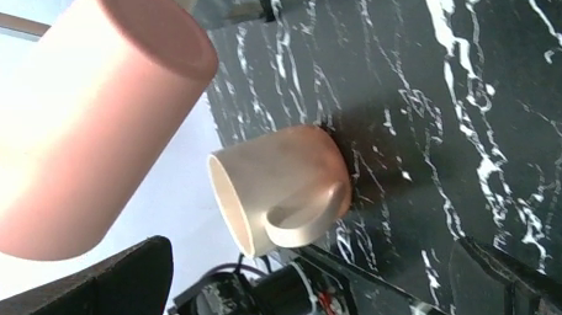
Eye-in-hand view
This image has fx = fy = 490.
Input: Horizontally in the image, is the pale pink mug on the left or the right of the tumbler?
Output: Right.
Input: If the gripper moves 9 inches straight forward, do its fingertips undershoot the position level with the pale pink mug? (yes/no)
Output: No.
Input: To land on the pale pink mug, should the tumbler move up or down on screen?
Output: Down.
